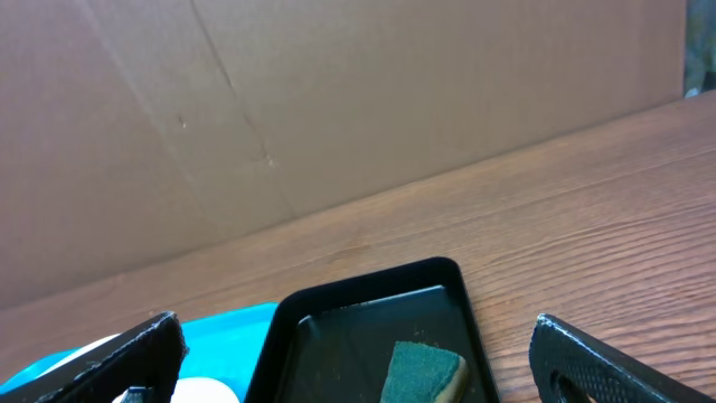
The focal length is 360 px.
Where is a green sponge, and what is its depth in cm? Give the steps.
Position in the image: (423, 369)
Edges: (387, 372), (467, 372)
Size in the image = 467 − 387 = 80 px
Physical size ≈ 5.8 cm
Distance = focal length × physical size ÷ size in the image = 360 × 5.8 ÷ 80 = 26.1 cm
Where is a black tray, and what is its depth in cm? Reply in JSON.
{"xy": [369, 297], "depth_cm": 37.6}
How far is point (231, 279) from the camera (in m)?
0.547
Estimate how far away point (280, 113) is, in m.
0.574
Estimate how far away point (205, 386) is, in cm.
32.7
